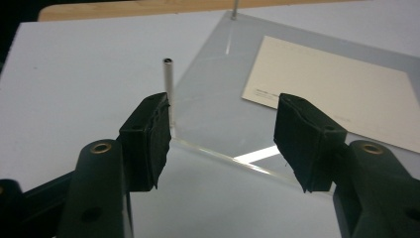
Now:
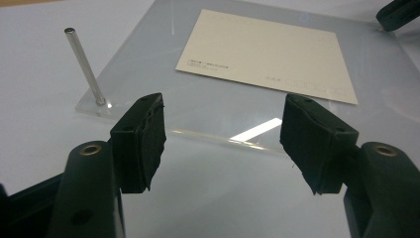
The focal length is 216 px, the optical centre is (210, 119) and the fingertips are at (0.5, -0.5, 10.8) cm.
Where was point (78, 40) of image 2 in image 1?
[172, 71]
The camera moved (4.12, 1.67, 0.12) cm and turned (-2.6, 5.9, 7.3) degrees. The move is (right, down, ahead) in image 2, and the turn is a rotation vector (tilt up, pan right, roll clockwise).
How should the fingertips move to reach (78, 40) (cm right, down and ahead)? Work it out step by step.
Match in image 1: (172, 71)
Lens distortion: small
Without the rotation = (172, 71) rotated by (2.6, -5.9, -7.3) degrees = (141, 66)
Disparity in x = 141 - 78 = 63 px
Pixels from centre = 141 - 210 = -69 px
Depth = (focal length * move right - pixels from centre * move ahead) / disparity = (216 * 4.12 - (-69) * 0.12) / 63 = (889.92 - (-8.28)) / 63 = 898.2 / 63 = 14.3 cm
Right of the camera = (x - centre x) * depth / focal length = (78 - 210) * 14.3 / 216 = -8.7 cm
Down from the camera = (y - centre y) * depth / focal length = (40 - 119) * 14.3 / 216 = -5.2 cm
Offset = (right, down, depth) - fingertips = (-8.7, -5.2, 14.3) - (0.5, -0.5, 10.8) = (-9.2, -4.7, 3.5) cm
Is that point where the fingertips would close? no
